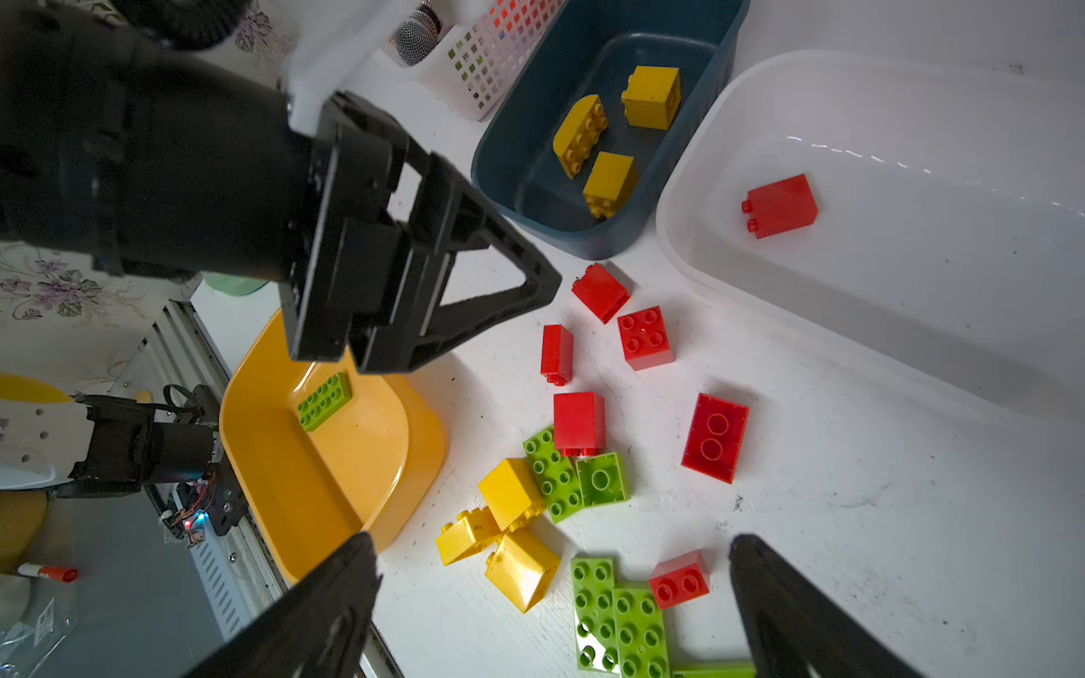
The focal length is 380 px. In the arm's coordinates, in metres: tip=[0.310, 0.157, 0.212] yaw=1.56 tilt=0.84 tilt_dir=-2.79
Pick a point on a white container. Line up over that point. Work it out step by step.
White container: at (936, 264)
Going straight down, the gripper lands at: (650, 497)
Gap right in the picture ≈ 0.193 m
Gap up in the picture ≈ 0.137 m
Picture right, in the arm's axes = (cos(yaw), sin(yaw)) = (cos(1.56), sin(1.56)) = (0.011, 1.000)
Picture up, in the arm's axes = (-sin(yaw), cos(yaw)) = (-1.000, 0.011)
Move = gap right · picture right + gap up · picture up = 0.193 · (0.011, 1.000) + 0.137 · (-1.000, 0.011) = (-0.135, 0.195) m
Target = tip + move = (0.310, 0.157) + (-0.135, 0.195) = (0.175, 0.352) m
Distance to move = √((-0.135)² + 0.195²) = 0.237 m
Lined up already (within 0.02 m)? 0.237 ≥ 0.02, so no
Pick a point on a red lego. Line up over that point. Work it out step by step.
Red lego: at (781, 208)
Going straight down, the gripper lands at: (650, 497)
Gap right in the picture ≈ 0.112 m
Gap up in the picture ≈ 0.191 m
Picture right, in the arm's axes = (cos(yaw), sin(yaw)) = (cos(1.56), sin(1.56)) = (0.011, 1.000)
Picture up, in the arm's axes = (-sin(yaw), cos(yaw)) = (-1.000, 0.011)
Move = gap right · picture right + gap up · picture up = 0.112 · (0.011, 1.000) + 0.191 · (-1.000, 0.011) = (-0.190, 0.114) m
Target = tip + move = (0.310, 0.157) + (-0.190, 0.114) = (0.120, 0.271) m
Distance to move = √((-0.190)² + 0.114²) = 0.222 m
Lined up already (within 0.02 m)? 0.222 ≥ 0.02, so no
